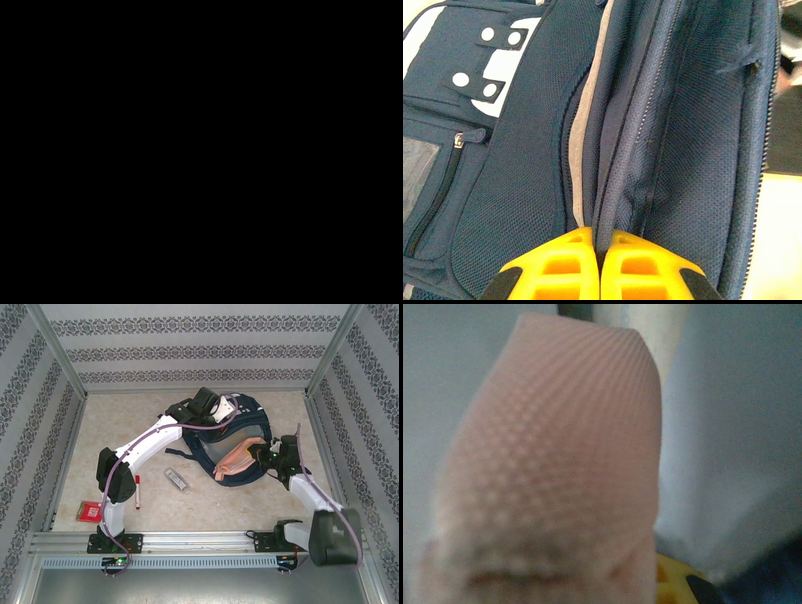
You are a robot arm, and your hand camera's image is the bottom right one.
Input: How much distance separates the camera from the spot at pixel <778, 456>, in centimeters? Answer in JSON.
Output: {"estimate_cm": 15.1}
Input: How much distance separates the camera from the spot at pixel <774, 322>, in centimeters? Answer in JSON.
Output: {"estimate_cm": 13.2}
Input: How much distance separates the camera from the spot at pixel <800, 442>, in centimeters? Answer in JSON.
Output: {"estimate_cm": 13.8}
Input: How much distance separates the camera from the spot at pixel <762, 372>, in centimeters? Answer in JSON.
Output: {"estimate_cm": 14.5}
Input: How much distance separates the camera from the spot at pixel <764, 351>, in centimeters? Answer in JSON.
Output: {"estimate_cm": 14.1}
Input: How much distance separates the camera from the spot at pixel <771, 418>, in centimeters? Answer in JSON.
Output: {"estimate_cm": 14.9}
